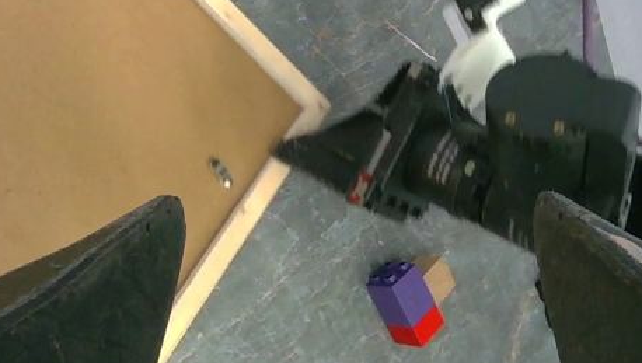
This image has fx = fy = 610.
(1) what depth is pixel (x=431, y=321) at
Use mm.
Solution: about 491 millimetres
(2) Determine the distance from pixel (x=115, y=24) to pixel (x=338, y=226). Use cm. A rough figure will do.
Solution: about 22 centimetres
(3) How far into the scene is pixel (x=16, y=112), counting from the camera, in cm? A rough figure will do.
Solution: about 35 centimetres
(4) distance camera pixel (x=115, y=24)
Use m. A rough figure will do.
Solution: about 0.39 metres
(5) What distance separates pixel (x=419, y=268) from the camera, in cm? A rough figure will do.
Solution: about 51 centimetres
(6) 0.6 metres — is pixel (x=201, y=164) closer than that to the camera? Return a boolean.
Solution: true
